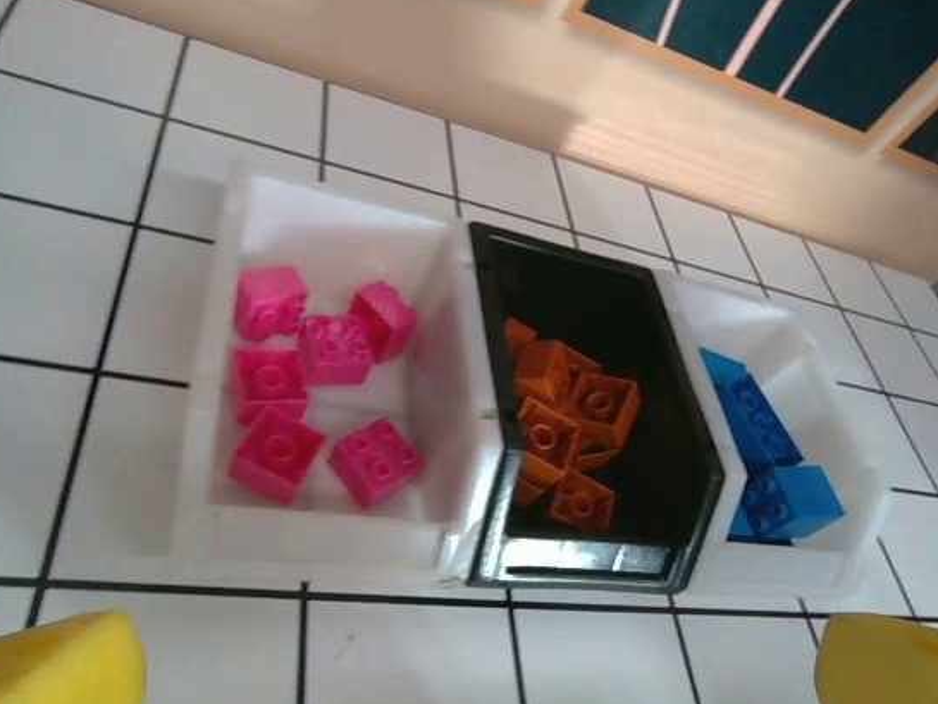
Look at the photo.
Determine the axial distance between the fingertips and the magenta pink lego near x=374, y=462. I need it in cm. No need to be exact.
20 centimeters.

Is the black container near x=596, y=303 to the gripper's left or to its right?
Right.

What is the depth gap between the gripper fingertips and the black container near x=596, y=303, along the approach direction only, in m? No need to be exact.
0.32 meters.

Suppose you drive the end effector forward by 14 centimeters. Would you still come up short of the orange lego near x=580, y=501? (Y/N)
Y.

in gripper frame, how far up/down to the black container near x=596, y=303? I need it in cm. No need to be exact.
Down: 6 centimeters.

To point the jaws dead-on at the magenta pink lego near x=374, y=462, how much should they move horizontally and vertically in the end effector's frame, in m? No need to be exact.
Left: 0.05 meters; down: 0.09 meters.

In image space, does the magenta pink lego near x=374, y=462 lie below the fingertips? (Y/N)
N.

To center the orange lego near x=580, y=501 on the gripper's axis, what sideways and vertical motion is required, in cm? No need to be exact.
Right: 6 centimeters; down: 13 centimeters.

